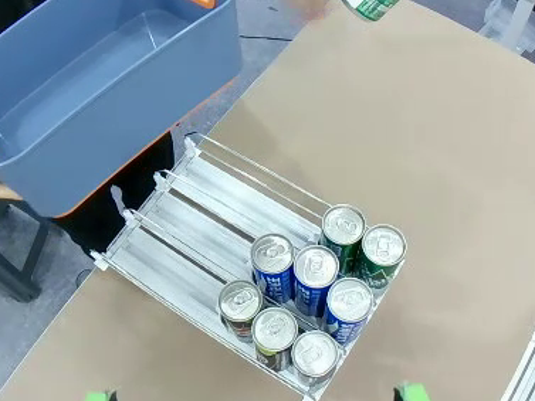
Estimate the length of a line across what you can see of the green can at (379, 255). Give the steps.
True span ≈ 4.9 cm
Edge pixels: (361, 245), (398, 266)
Apparent span = √((398 − 361)² + (266 − 245)²) = 43 px
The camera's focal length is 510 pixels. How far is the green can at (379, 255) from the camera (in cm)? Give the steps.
Depth = focal length × true span ÷ apparent span = 510 × 4.9 ÷ 43 = 58.1 cm
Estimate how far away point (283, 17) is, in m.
2.144
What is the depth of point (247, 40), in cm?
210.7
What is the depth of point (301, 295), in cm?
61.1
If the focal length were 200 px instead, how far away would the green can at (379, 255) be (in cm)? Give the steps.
Depth = focal length × true span ÷ apparent span = 200 × 4.9 ÷ 43 = 22.8 cm
